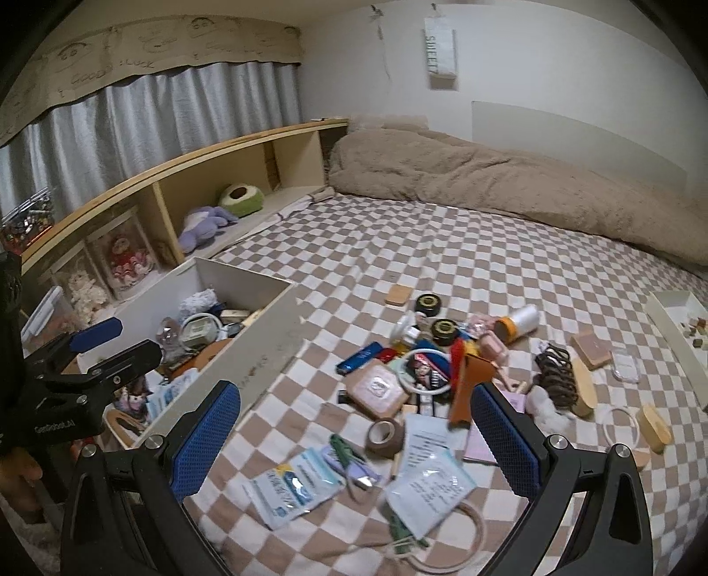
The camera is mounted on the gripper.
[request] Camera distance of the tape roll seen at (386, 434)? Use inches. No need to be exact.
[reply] Looking through the camera, the tape roll seen at (386, 434) is about 11 in away.
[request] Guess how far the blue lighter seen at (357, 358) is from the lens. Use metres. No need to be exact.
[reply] The depth of the blue lighter seen at (357, 358) is 0.41 m.
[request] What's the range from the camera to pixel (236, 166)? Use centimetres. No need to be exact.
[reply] Measured from the camera, pixel (236, 166) is 92 cm away.
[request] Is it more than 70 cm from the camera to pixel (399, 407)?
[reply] No
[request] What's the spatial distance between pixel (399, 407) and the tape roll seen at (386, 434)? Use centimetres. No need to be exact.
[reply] Pixel (399, 407) and the tape roll seen at (386, 434) are 5 cm apart.
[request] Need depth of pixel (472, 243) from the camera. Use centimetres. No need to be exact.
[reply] The distance between the lens and pixel (472, 243) is 66 cm.
